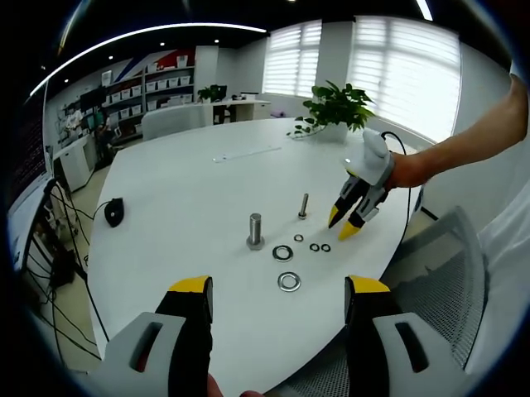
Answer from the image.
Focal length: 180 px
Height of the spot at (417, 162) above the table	19.4cm
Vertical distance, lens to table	25.0cm
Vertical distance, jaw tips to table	13.4cm
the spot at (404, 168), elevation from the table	17.6cm
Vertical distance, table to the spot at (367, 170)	15.9cm
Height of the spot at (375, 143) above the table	20.3cm
